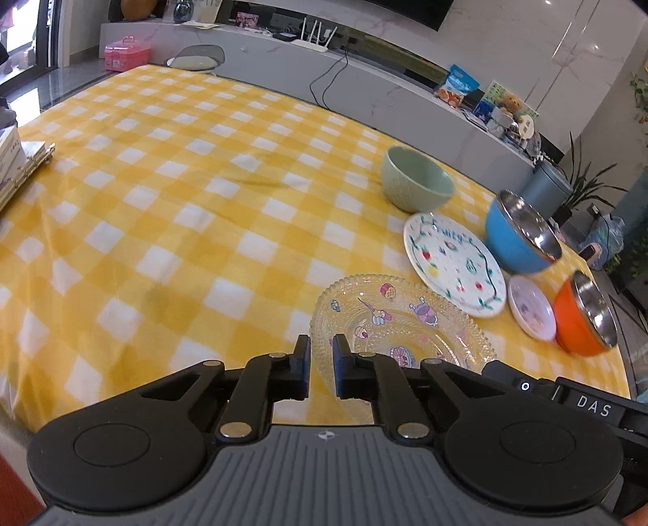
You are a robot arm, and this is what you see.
Measured from the camera, the surface at 271,133 is 37.3 cm away.
The camera is separated from the surface at 119,55 by 113.2 cm.
In this image, the depth of the surface at 366,331 is roughly 18.5 cm.
In camera coordinates, the surface at 380,24 has a depth of 126.4 cm.
